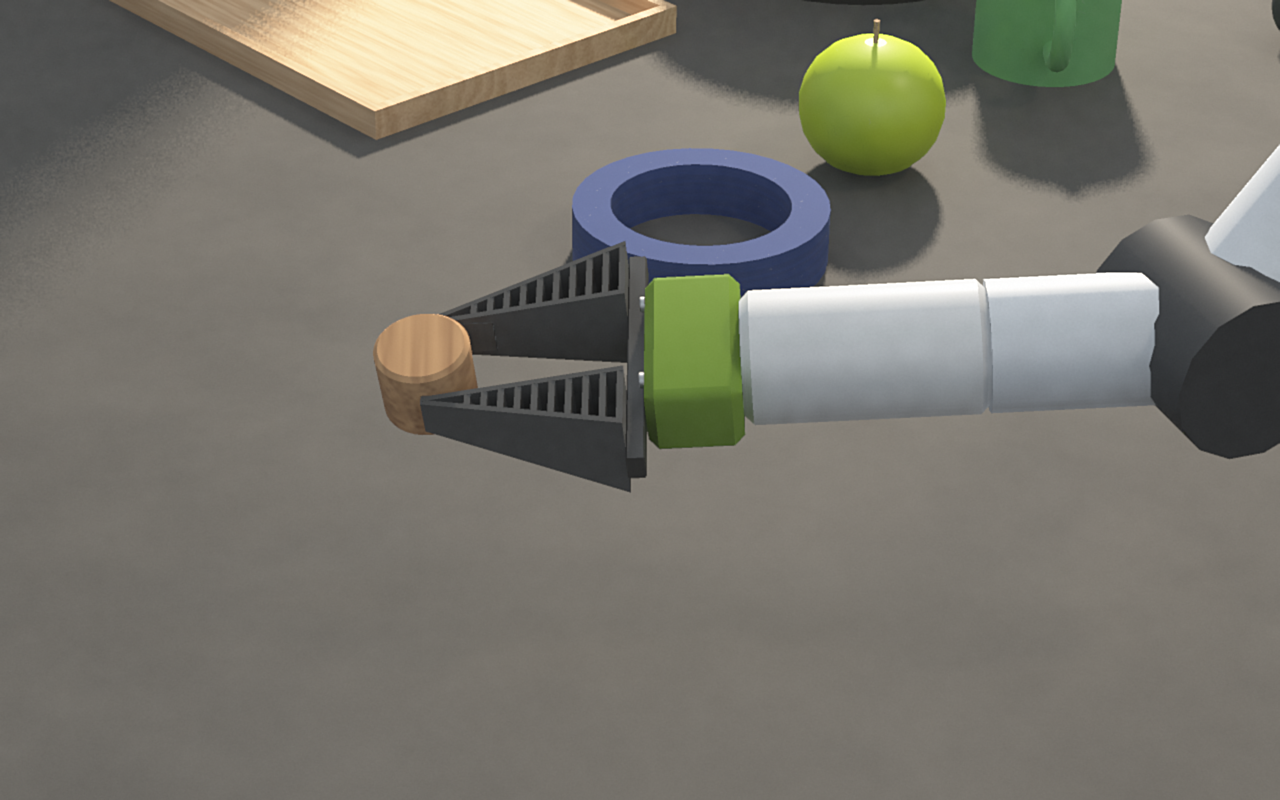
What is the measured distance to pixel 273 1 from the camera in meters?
1.328

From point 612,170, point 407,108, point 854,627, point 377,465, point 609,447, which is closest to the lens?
point 609,447

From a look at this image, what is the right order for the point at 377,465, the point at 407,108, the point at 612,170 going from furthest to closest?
the point at 407,108 → the point at 612,170 → the point at 377,465

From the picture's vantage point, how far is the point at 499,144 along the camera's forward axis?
3.914 feet

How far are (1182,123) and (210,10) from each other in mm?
485

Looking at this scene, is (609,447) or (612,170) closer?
(609,447)

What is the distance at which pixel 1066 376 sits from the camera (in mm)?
815

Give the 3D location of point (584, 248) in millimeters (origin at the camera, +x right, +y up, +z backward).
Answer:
(-23, 62, -1074)

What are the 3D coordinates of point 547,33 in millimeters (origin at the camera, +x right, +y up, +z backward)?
(-46, 182, -1296)

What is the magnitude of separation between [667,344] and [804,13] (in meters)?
0.538

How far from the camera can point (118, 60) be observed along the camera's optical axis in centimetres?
127.0

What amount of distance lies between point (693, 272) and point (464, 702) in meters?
0.268

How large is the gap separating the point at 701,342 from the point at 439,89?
1.373 ft

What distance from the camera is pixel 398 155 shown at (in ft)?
3.878

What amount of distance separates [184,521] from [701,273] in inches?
9.48

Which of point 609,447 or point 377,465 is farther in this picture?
point 377,465

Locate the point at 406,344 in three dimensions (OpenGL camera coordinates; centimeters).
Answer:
(-7.5, 1.8, -83.7)

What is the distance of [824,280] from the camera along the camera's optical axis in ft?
3.555

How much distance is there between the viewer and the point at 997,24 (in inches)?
49.27

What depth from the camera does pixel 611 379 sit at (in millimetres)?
821

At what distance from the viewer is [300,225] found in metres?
1.122

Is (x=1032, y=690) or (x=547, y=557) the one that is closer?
(x=1032, y=690)

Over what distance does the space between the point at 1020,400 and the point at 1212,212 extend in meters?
0.354
